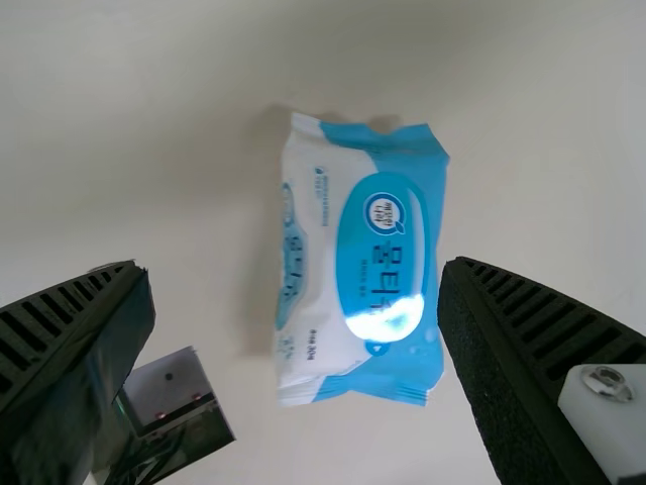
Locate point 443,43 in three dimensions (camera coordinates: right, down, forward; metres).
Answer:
(0.072, -0.114, 0.232)

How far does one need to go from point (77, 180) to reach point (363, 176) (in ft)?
0.456

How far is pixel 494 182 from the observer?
0.243m

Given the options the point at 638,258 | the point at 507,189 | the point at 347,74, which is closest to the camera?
the point at 347,74

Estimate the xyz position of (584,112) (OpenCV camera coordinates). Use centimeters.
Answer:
(17.3, -8.1, 25.7)

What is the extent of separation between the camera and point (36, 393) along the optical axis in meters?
0.066

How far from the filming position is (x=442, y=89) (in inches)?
9.18

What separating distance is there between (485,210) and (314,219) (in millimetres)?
129

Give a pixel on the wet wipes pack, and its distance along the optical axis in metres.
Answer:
[379,263], 0.166 metres

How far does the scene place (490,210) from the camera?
24.3 cm

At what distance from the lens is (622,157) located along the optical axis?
26.5 cm

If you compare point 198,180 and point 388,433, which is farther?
point 388,433

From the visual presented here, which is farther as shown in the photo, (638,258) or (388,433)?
(638,258)

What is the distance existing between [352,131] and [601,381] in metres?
0.153

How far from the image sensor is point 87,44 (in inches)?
7.47

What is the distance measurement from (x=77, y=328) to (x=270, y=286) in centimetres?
13.3

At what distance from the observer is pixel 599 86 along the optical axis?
0.849 feet

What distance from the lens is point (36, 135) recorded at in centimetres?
18.6
